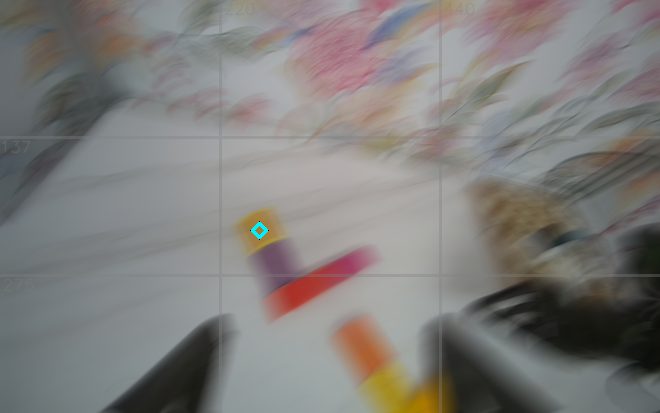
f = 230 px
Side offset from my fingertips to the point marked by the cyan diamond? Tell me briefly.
Best guess: 10.2 cm to the left.
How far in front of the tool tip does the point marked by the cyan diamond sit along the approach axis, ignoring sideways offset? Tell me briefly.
23.1 cm in the pointing direction.
